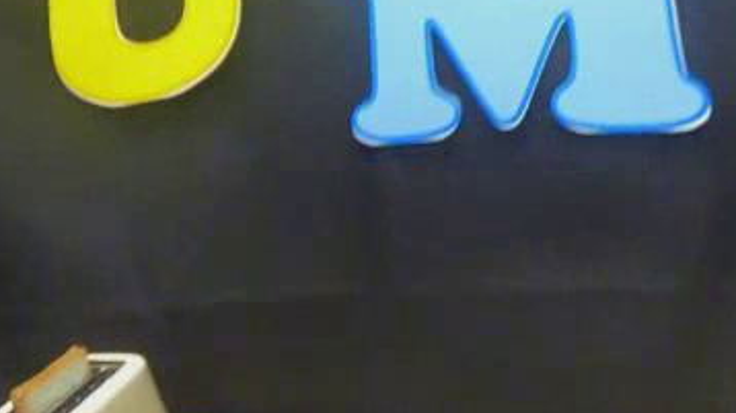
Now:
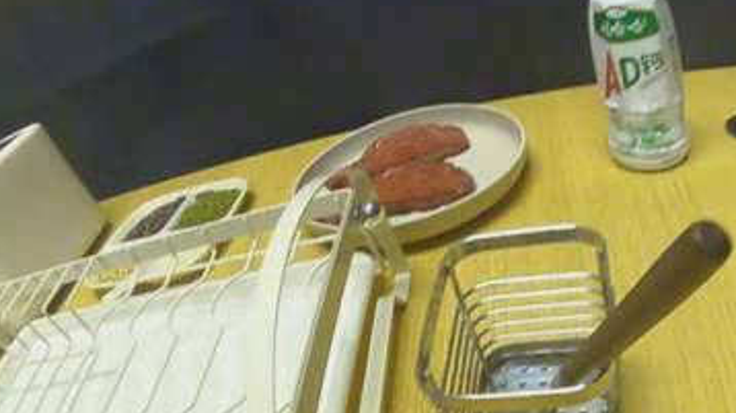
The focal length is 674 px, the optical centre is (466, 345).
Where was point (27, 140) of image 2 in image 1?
[131, 378]
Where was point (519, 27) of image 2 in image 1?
[638, 389]
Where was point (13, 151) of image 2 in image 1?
[117, 388]
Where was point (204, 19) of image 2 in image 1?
[336, 296]
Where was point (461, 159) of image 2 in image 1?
out of view
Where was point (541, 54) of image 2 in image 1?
out of view
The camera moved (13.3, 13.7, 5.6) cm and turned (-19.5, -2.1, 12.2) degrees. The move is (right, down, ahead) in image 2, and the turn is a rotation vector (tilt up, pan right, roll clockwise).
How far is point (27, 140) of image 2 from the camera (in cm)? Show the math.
Same point in image 1: (131, 378)
Lens distortion: too large to triangulate
Estimated depth ≈ 55.2 cm
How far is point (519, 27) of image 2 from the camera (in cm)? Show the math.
Same point in image 1: (638, 389)
Lens distortion: too large to triangulate
Estimated depth ≈ 61.3 cm
